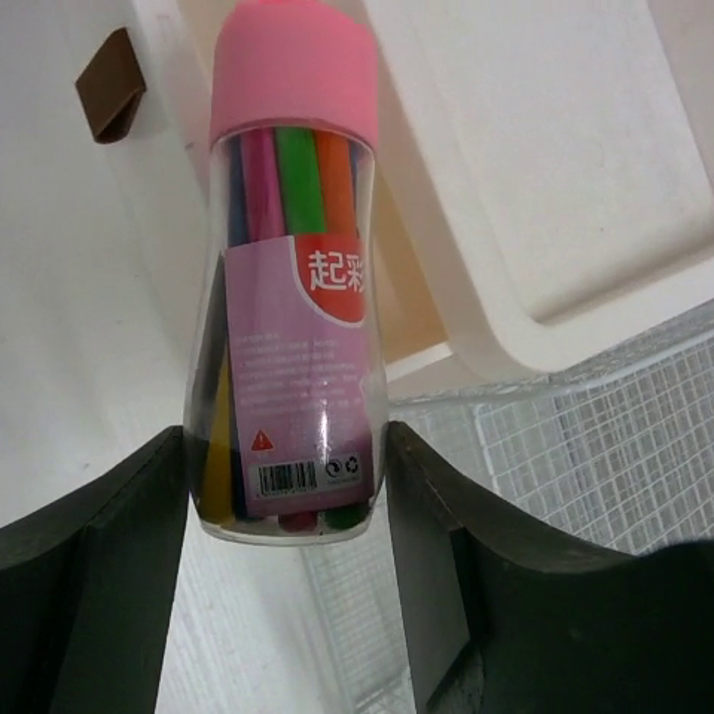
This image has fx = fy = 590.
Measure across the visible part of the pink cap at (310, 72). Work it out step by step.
Actual size: about 4.0 cm
Edges: (215, 70), (377, 75)
Size in the image = sqrt((377 - 215)^2 + (75 - 70)^2) = 162 px
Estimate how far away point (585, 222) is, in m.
0.23
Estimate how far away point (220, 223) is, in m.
0.14
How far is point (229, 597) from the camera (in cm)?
38.6
